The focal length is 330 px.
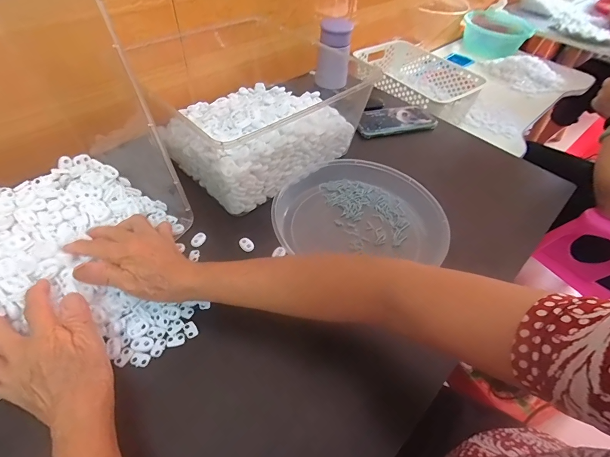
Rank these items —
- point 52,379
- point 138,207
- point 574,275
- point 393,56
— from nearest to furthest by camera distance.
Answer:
point 52,379 < point 138,207 < point 574,275 < point 393,56

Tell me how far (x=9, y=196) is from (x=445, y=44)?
1.55 m

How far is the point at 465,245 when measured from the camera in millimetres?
895

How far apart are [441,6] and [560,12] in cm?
58.9

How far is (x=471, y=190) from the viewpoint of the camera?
76.7cm

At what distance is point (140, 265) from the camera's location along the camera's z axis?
1.087ft

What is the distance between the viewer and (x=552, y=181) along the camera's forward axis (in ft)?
2.00

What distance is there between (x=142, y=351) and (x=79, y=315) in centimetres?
7.1

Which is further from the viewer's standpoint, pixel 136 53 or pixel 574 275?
pixel 574 275

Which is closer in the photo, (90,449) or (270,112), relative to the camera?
(90,449)

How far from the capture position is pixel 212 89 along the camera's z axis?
639 millimetres

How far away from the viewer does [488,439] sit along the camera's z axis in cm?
39.6

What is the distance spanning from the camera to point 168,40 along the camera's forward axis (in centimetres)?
53.2

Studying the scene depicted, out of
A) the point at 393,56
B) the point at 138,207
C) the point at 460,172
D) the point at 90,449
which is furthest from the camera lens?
the point at 393,56

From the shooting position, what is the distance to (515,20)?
4.078 ft

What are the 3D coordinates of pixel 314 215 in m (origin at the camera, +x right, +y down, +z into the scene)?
(0.013, -0.019, 0.472)

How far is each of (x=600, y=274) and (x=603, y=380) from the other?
0.87 m

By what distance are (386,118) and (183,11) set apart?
0.41m

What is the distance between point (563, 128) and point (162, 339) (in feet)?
7.15

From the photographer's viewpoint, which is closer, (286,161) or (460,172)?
(286,161)

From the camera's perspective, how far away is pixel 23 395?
27.3cm

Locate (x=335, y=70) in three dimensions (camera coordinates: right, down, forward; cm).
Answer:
(7.0, -35.8, 73.8)

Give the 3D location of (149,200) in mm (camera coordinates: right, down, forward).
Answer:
(-215, -39, 452)
